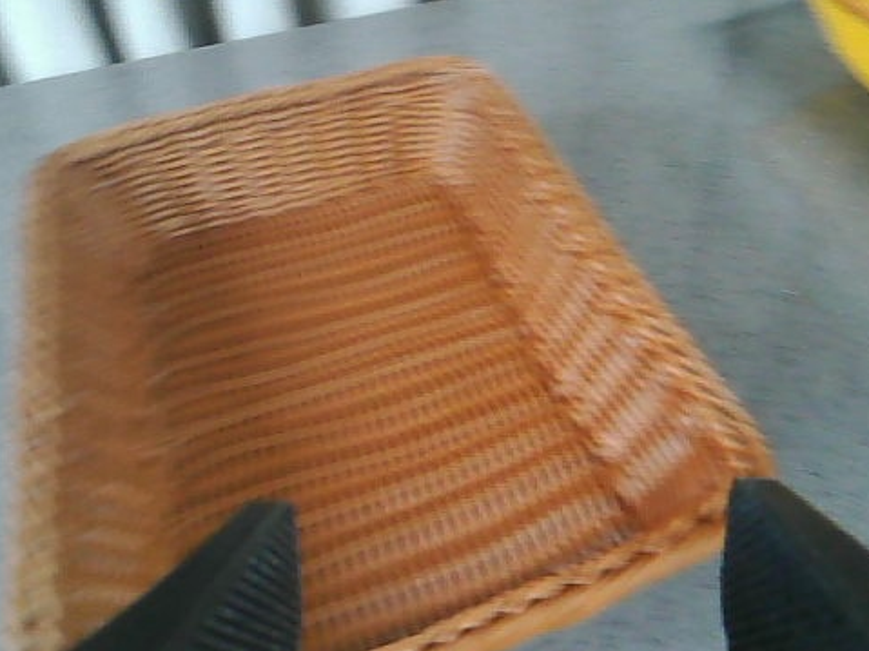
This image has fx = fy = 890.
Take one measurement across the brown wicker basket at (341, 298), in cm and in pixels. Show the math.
Actual size ~ 24.3 cm
Edges: (15, 512), (625, 256)
Size in the image = sqrt((625 - 15)**2 + (512 - 256)**2) = 662 px
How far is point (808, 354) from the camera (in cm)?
42.2
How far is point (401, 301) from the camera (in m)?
0.440
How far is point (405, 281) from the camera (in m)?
0.449
